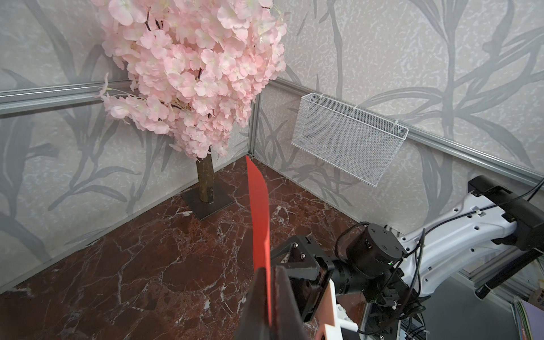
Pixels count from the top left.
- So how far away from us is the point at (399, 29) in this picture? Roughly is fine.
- approximately 21 in
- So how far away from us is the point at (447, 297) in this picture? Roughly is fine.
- approximately 23 in
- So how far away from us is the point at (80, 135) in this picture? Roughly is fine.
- approximately 18 in
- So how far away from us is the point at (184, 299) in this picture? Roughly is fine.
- approximately 19 in
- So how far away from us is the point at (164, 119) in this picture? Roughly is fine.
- approximately 16 in
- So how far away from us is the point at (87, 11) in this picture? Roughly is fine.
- approximately 15 in
